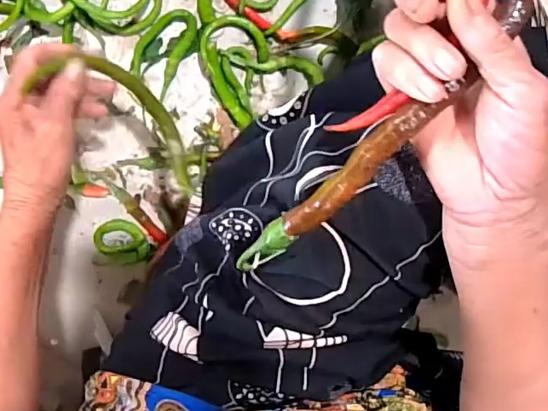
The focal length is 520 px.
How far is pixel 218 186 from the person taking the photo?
0.401 m

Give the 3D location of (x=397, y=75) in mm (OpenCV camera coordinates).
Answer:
(58, -59, 232)

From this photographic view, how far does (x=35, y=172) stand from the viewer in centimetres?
34.4

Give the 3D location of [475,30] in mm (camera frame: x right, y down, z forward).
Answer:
(88, -74, 203)

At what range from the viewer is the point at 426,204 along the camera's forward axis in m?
0.283

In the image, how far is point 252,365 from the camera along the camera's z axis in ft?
1.007

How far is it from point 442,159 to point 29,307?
301 millimetres

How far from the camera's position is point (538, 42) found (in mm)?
261

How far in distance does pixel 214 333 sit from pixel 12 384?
0.523 feet

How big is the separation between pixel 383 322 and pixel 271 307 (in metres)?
0.081

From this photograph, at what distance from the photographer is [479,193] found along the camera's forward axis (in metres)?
0.241

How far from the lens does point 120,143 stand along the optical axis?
54.6 centimetres

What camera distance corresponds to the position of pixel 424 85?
0.742 ft

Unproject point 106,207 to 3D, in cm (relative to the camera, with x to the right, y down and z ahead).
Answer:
(-19.0, 0.1, 57.6)

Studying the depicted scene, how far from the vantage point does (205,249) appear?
1.092 feet
